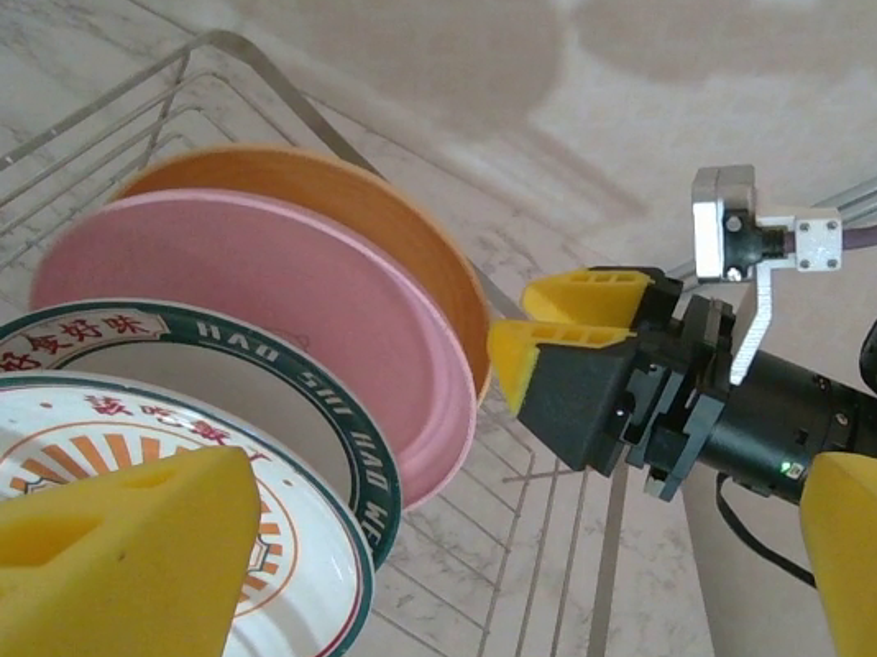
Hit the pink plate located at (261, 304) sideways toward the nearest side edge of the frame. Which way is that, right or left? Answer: left
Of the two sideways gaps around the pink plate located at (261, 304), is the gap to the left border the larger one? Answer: no
